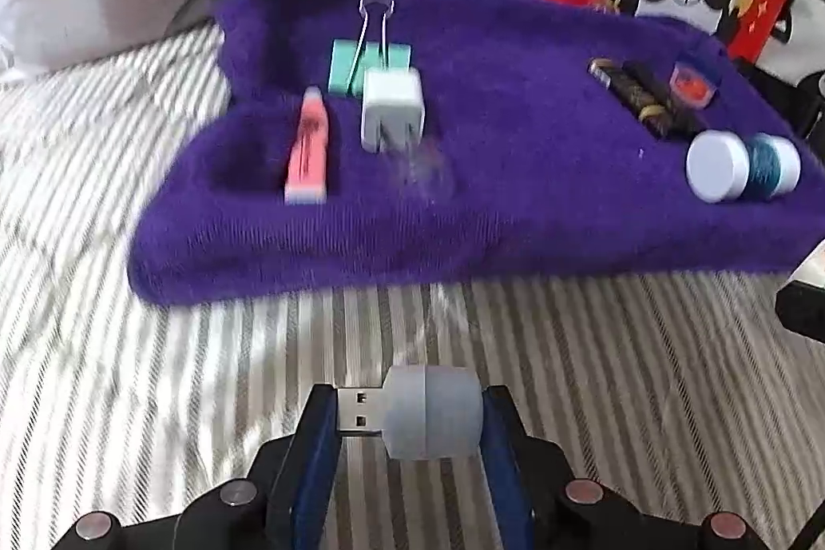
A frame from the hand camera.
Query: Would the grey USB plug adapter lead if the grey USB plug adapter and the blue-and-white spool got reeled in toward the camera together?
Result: yes
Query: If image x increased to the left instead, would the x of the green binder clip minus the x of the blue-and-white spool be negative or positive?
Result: positive
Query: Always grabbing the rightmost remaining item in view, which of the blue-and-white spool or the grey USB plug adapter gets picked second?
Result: the grey USB plug adapter
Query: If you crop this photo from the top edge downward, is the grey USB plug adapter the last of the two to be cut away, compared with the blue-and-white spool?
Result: yes
